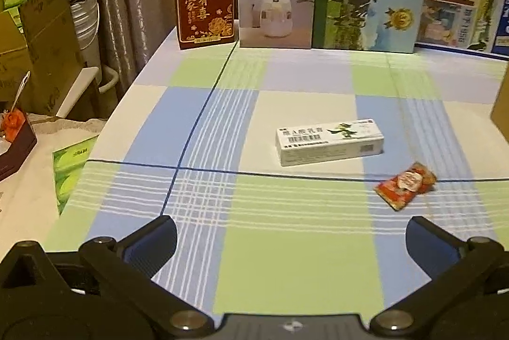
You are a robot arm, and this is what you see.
Prompt: Which half of the photo could you skip when looking for the red snack packet at column 399, row 191, right or left?
Response: left

Prompt: If the robot shifts sideways to the camera's left, does it go away from or toward the red snack packet at column 399, row 191?
Response: away from

